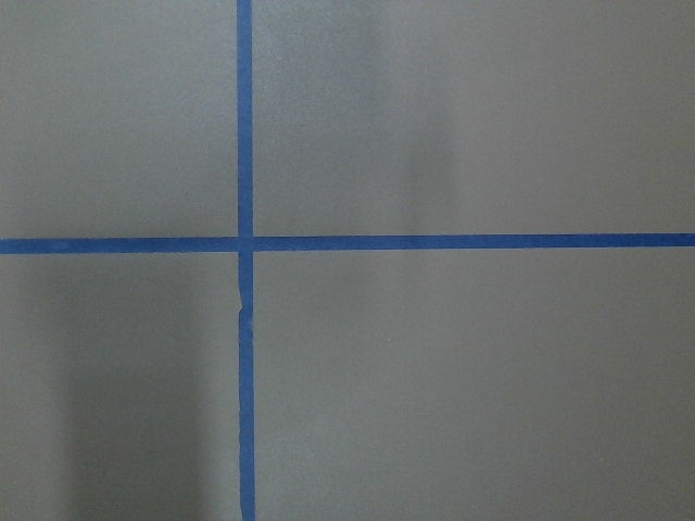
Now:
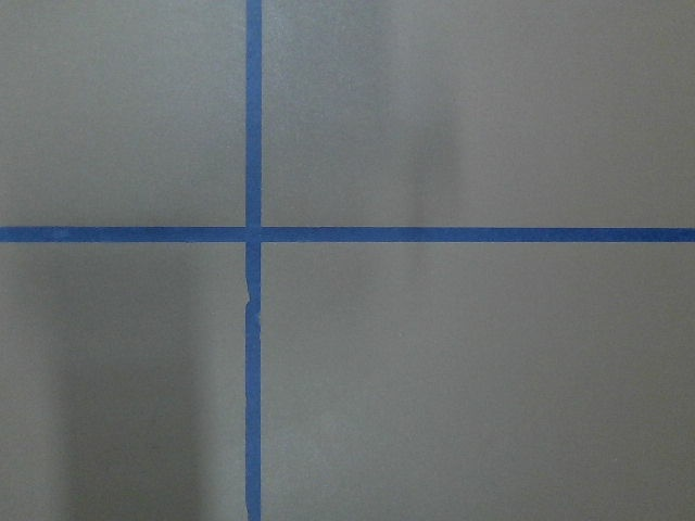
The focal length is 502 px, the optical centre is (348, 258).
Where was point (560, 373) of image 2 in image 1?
[547, 377]
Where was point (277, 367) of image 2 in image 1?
[270, 372]
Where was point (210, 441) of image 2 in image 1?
[205, 445]
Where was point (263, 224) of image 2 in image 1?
[255, 234]
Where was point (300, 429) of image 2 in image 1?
[292, 432]
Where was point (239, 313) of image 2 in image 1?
[232, 320]
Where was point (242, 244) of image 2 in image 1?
[235, 254]
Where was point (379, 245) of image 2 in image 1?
[368, 254]
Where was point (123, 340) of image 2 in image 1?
[120, 347]
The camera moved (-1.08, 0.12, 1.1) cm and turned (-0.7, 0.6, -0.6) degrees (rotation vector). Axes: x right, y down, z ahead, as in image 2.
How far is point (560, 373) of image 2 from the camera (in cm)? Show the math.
Match in image 1: (547, 377)
Lens distortion: small
Without the rotation = (547, 377) rotated by (0.7, -0.6, 0.6) degrees = (539, 372)
Parallax in x = 539 - 560 = -21 px
Pixels from centre = 539 - 348 = 191 px
Depth = (focal length * move right - pixels from centre * move ahead) / parallax = (502 * (-1.08) - 191 * 1.1) / (-21) = (-542.16 - 210.1) / (-21) = -752.26 / (-21) = 35.8 cm
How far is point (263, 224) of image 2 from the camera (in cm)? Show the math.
Match in image 1: (255, 234)
Lens distortion: small
Without the rotation = (255, 234) rotated by (0.7, -0.6, 0.6) degrees = (250, 227)
Parallax in x = 250 - 263 = -13 px
Pixels from centre = 250 - 348 = -98 px
Depth = (focal length * move right - pixels from centre * move ahead) / parallax = (502 * (-1.08) - (-98) * 1.1) / (-13) = (-542.16 - (-107.8)) / (-13) = -434.36 / (-13) = 33.4 cm
